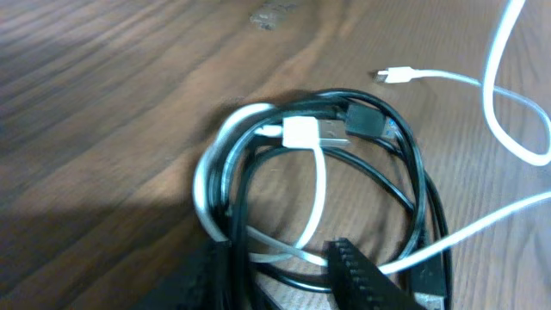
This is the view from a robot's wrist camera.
Checking: how far is point (108, 64) from my camera right now? -> The distance from the camera to point (108, 64) is 12.4 centimetres.
For this photo, is point (59, 24) or point (11, 154) closer to the camera? -> Out of point (59, 24) and point (11, 154), closest to the camera is point (11, 154).
Depth of point (231, 79) from the viewer? -> The distance from the camera to point (231, 79) is 14.5 centimetres.
Could you estimate how far point (222, 106) is from the camera? -> Point (222, 106) has a depth from the camera of 13.7 centimetres.
Camera distance of point (201, 37)? -> In camera coordinates, point (201, 37) has a depth of 14.8 centimetres.
Give me the depth of point (105, 44). -> The depth at point (105, 44) is 12.7 centimetres.
